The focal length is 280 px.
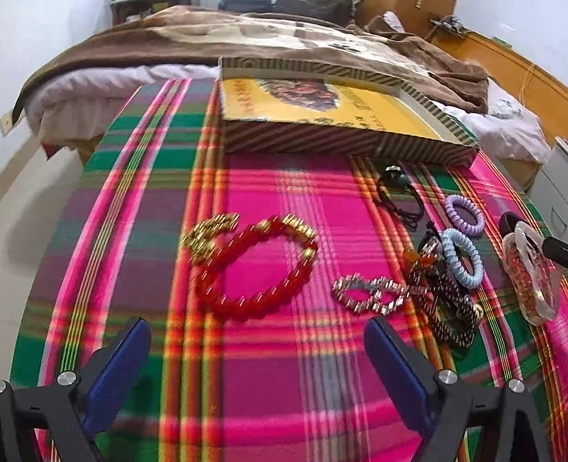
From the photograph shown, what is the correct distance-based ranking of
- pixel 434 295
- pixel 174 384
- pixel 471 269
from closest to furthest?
1. pixel 174 384
2. pixel 434 295
3. pixel 471 269

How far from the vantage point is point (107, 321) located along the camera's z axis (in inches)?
4.99

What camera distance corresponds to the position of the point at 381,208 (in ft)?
0.74

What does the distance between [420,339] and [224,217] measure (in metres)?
0.15

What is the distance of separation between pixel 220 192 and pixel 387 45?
1770mm

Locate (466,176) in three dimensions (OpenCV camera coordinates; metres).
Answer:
(0.239, -0.071, 0.301)

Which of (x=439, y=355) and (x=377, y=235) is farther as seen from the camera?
(x=377, y=235)

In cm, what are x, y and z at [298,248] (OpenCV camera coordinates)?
(1.0, 1.2, 18.3)

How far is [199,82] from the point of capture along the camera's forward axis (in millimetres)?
364

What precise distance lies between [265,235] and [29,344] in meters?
0.17

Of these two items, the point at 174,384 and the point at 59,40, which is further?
the point at 59,40

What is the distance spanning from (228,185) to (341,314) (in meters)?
0.13

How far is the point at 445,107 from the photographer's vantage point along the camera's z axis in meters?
0.69

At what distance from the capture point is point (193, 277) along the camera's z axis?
156 millimetres

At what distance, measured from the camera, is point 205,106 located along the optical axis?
30.6cm

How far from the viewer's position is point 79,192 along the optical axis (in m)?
0.19

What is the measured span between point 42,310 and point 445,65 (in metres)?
1.74

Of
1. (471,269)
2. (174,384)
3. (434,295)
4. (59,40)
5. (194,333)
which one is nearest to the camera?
(174,384)

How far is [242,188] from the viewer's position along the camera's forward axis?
21.4 cm

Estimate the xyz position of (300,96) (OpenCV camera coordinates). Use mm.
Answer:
(25, -182, 348)

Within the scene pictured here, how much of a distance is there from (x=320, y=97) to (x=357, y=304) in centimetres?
30.5

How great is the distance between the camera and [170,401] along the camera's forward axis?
10.8 centimetres

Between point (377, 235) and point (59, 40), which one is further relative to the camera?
point (59, 40)
